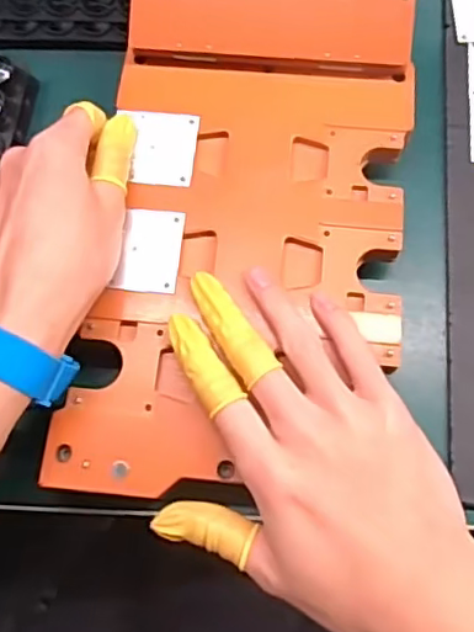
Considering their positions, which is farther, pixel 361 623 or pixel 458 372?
pixel 458 372

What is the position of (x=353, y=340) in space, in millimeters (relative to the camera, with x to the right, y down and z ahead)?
(56, 10, 338)

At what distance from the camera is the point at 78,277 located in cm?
32.2

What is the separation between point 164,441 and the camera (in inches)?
13.52

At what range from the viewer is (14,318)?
0.306 metres

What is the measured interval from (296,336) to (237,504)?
0.261ft

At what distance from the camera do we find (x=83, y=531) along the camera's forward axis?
56.4cm

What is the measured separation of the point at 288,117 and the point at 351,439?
0.178 m

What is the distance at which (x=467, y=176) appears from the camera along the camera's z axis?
0.395m

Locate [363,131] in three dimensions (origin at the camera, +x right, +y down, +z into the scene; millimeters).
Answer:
(71, -104, 377)

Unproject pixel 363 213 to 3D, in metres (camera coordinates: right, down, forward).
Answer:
(0.068, -0.055, 0.365)

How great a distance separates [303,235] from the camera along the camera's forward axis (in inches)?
14.35

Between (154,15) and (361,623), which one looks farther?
(154,15)

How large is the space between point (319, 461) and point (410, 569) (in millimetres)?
53

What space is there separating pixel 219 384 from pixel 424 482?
0.319ft

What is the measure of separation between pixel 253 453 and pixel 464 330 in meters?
0.139

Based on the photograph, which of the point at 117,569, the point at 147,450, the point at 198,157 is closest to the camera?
the point at 147,450

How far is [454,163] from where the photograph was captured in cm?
39.8

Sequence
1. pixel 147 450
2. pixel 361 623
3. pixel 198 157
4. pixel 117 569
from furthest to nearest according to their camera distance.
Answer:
1. pixel 117 569
2. pixel 198 157
3. pixel 147 450
4. pixel 361 623

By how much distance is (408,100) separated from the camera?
1.246 ft

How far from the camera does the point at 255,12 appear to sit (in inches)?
14.58

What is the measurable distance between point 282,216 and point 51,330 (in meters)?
0.133
